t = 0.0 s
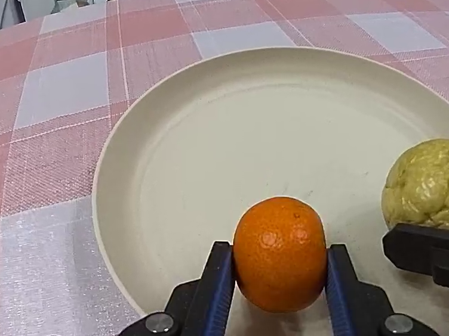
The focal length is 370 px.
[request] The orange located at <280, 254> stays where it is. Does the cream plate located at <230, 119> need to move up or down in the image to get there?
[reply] down
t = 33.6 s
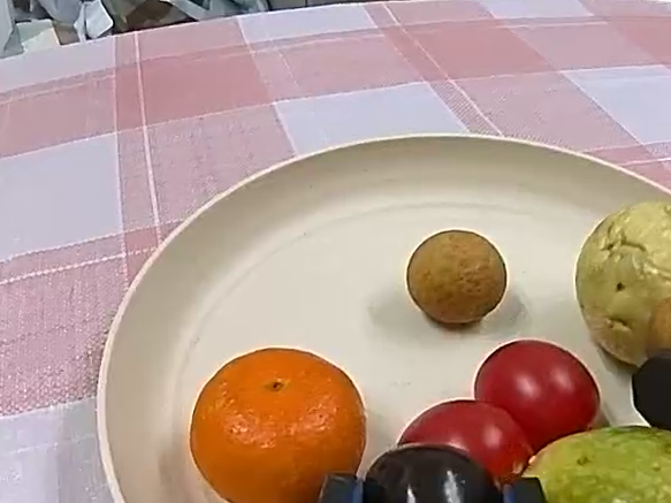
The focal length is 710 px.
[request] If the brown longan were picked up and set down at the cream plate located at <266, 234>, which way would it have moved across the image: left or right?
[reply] left
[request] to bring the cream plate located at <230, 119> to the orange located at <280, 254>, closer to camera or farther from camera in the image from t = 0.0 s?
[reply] closer
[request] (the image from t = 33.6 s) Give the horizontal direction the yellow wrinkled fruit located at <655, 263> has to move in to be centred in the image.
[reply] left
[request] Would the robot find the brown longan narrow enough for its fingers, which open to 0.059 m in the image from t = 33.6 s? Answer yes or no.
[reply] Yes
